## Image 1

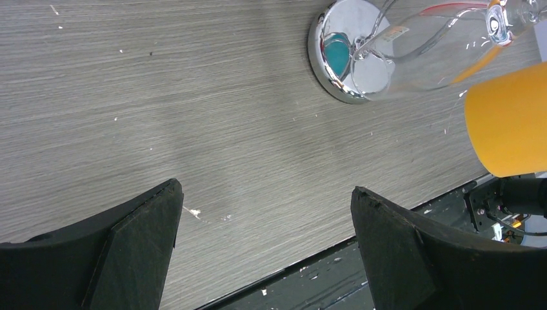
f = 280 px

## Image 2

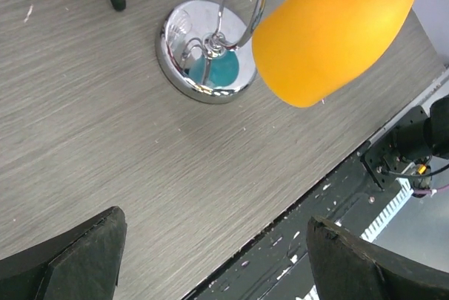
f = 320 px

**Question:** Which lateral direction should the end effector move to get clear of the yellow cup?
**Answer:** Left

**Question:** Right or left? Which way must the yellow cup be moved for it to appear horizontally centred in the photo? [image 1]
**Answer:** Left

